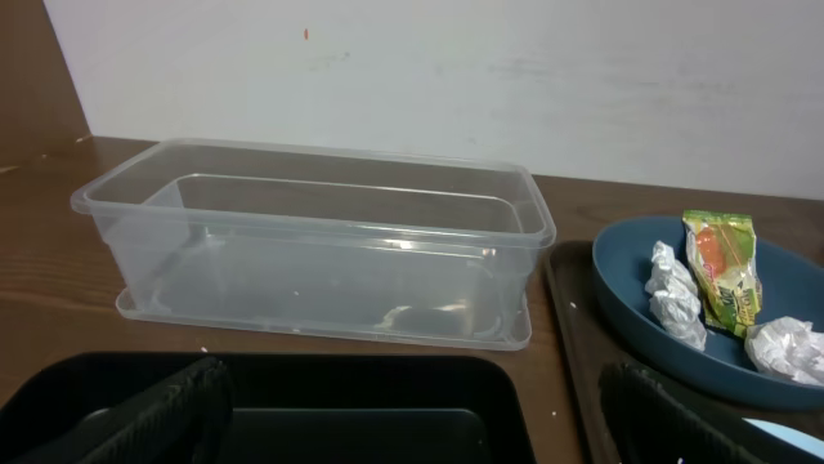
Operator: The dark blue plate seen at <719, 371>, left of the hand or right of it?
Robot: right
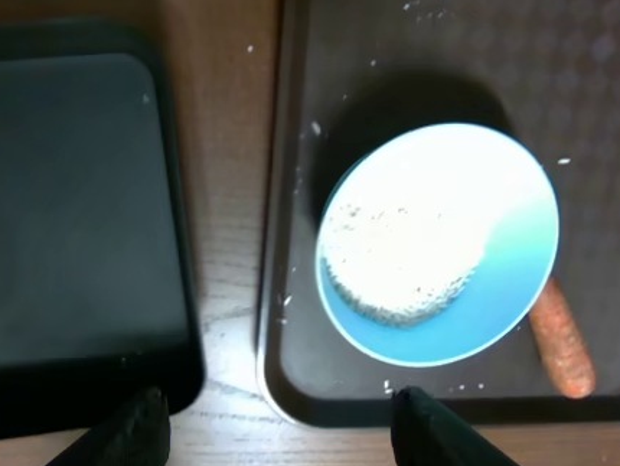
Operator: The black tray seen at <5, 302>, left of the hand or right of it?
Robot: left
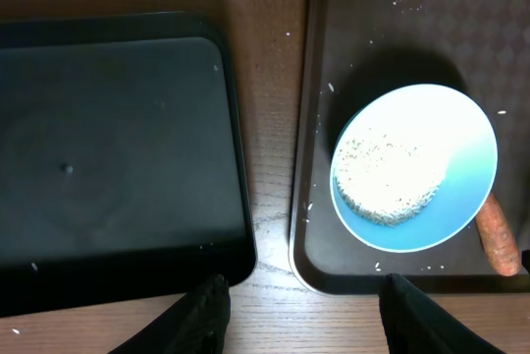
Operator: The black tray seen at <119, 212>, left of the hand or right of it?
Robot: left
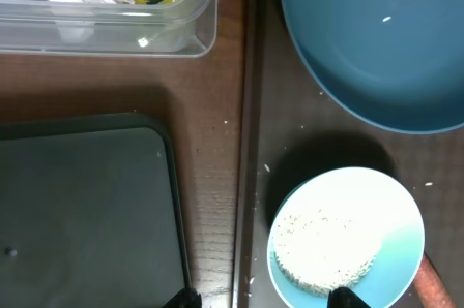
Operator: The light blue cup seen at <357, 187>, left of the hand or right of it?
Robot: right
